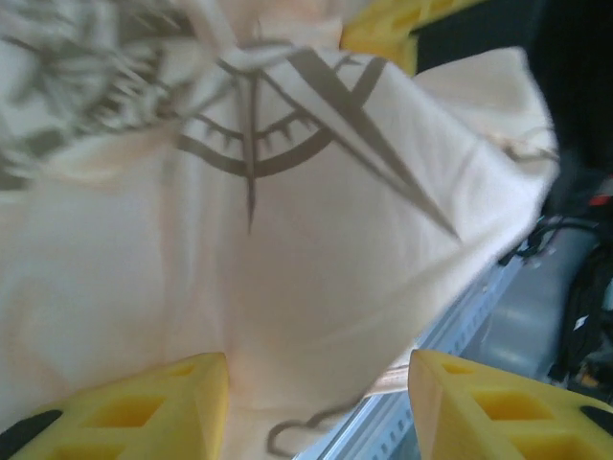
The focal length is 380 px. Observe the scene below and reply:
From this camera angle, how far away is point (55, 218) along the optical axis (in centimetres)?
10.1

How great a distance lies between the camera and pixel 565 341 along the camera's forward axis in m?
0.66

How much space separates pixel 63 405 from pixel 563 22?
0.15 metres

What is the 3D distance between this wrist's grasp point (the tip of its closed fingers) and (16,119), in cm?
9.8

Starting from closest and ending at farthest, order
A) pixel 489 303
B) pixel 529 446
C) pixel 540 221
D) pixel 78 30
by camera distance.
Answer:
pixel 529 446, pixel 78 30, pixel 489 303, pixel 540 221

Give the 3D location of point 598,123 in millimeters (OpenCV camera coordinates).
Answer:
(82, -31, 107)

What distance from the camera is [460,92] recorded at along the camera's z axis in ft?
0.38

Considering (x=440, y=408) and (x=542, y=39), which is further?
(x=542, y=39)

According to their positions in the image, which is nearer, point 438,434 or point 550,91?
point 438,434

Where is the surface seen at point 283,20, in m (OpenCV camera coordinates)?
(-0.010, -0.074, 0.131)

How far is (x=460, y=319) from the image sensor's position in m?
0.33

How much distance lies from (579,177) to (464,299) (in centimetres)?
22.2

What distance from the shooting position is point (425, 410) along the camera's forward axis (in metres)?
0.08

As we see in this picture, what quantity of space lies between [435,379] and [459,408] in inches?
0.44

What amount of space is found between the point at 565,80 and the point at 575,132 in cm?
1.7

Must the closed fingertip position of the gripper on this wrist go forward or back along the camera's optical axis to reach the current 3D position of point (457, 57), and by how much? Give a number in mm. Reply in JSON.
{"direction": "forward", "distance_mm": 19}

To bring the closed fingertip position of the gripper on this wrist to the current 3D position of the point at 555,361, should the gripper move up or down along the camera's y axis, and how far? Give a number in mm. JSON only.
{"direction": "down", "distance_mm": 204}

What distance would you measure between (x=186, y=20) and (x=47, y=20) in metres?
0.04

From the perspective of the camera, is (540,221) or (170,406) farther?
(540,221)

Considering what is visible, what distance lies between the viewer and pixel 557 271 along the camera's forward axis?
525mm

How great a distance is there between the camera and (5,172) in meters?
0.10

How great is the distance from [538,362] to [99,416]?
0.70 metres

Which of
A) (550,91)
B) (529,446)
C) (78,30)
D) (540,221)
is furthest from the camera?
(540,221)

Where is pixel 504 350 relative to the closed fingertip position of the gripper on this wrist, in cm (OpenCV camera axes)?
(23.2, 11.0, 35.8)

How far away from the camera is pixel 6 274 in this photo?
0.10m

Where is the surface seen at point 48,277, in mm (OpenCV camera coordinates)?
(-72, 13, 101)

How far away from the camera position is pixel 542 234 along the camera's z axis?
1.392 feet
